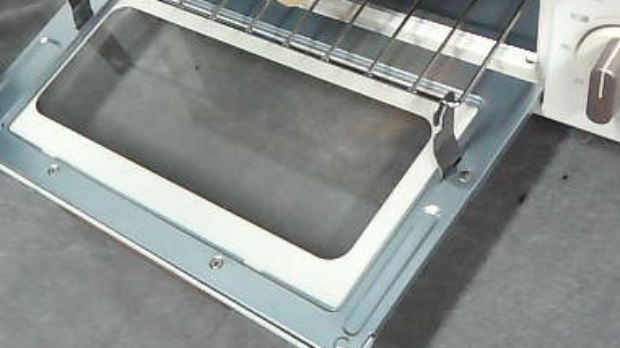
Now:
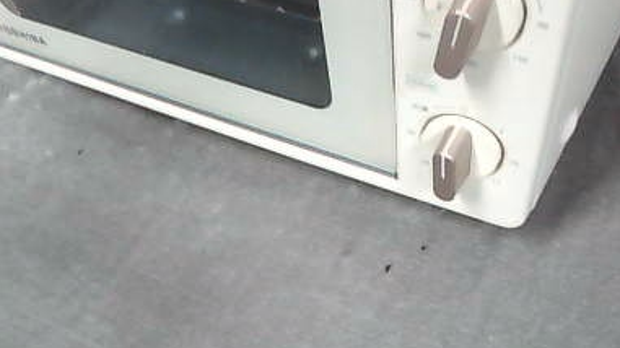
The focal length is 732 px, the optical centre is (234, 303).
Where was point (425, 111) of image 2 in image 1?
[585, 22]
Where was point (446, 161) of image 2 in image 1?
[606, 78]
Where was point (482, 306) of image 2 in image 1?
out of view
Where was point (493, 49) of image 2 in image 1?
out of view
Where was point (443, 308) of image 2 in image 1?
[582, 243]
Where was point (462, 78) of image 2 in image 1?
out of view
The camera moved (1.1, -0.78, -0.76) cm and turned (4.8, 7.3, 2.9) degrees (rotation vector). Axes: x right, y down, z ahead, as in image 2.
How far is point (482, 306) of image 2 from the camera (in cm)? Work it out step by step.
Match in image 1: out of view, so can't triangulate
Depth by eye ≈ 37.0 cm
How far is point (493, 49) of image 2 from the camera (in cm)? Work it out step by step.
Match in image 1: out of view, so can't triangulate
Depth by eye ≈ 26.6 cm
